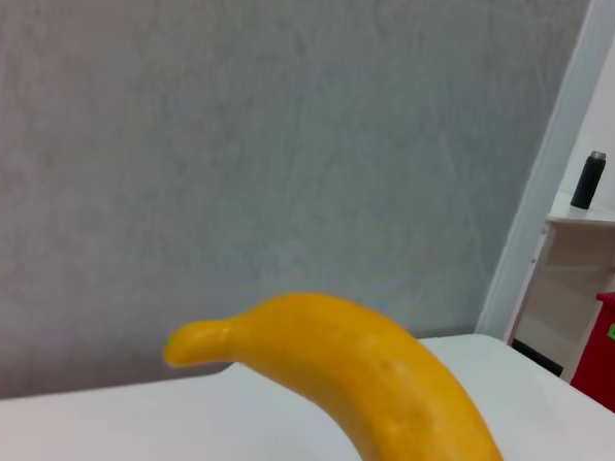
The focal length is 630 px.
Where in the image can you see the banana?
[373, 380]

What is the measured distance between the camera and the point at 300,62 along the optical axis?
0.522 m

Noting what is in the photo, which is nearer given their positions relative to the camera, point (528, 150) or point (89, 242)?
point (89, 242)

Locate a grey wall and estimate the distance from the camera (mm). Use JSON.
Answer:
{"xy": [285, 136], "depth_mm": 540}

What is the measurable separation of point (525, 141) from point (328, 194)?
264 millimetres

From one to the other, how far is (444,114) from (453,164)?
5.9 centimetres

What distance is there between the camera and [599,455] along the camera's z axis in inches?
23.42

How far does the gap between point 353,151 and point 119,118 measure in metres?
0.220

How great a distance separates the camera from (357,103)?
56.8 cm

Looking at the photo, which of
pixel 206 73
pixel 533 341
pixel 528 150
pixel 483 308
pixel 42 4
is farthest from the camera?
pixel 533 341

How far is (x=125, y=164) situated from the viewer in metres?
0.475

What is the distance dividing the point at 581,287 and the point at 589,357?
578mm

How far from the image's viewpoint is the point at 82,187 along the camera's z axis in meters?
0.465

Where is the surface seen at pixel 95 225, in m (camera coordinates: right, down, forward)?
(-0.162, -0.004, 0.481)

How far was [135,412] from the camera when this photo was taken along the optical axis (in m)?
0.486

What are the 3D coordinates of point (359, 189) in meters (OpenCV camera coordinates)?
(0.050, -0.040, 0.606)

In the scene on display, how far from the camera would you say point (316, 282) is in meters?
0.621

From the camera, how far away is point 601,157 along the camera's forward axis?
6.322ft

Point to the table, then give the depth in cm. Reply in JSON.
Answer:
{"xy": [129, 432], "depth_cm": 46.2}

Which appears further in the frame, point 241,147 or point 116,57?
point 241,147
